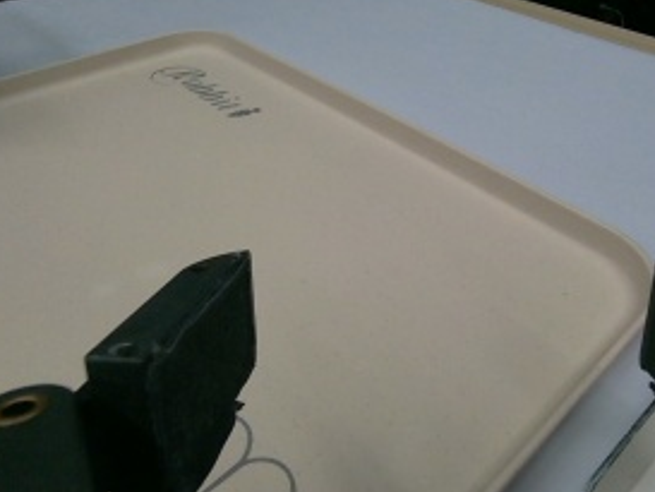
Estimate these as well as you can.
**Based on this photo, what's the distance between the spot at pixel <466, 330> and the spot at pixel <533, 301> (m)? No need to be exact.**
About 0.03 meters

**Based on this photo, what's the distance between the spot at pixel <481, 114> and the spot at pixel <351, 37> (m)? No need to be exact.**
About 0.16 meters

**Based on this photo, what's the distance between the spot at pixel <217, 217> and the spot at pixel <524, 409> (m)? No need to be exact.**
About 0.16 meters

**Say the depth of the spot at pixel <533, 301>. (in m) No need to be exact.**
About 0.20 meters

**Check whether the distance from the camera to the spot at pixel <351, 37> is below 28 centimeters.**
Nope

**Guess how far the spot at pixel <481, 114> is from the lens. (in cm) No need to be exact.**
About 32 centimeters

